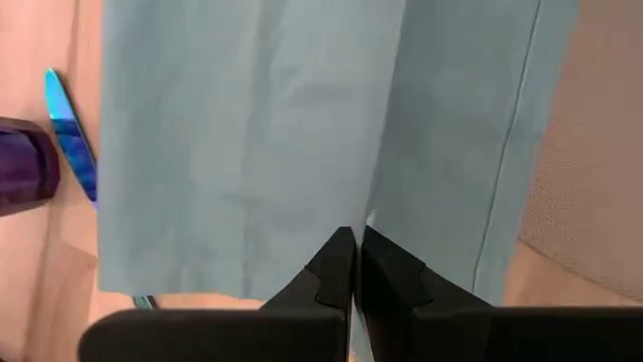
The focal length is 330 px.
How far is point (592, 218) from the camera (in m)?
0.146
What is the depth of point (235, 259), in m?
0.195
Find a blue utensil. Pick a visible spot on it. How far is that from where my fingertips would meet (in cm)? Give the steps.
Where the fingertips would meet: at (354, 240), depth ≈ 11.0 cm
Blue utensil: at (69, 136), depth ≈ 21.5 cm
Ahead = object depth − fingertip depth = 21.5 − 11.0 = 10.5 cm
Right of the fingertips ≈ -18.0 cm
Down from the fingertips ≈ -5.1 cm
Total distance = √(ahead² + right² + down²) = √(10.5² + (-18.0)² + (-5.1)²) = 21.5 cm
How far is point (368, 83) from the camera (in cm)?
16.1
